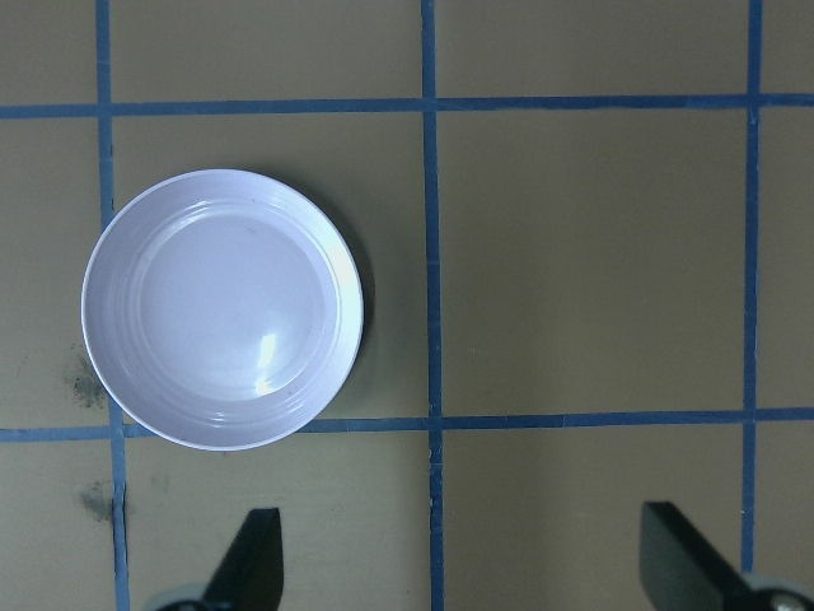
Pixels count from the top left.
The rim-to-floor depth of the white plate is 24 mm.
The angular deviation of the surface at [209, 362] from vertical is 89°.
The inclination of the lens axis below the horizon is 87°.
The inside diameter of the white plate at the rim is 179 mm.
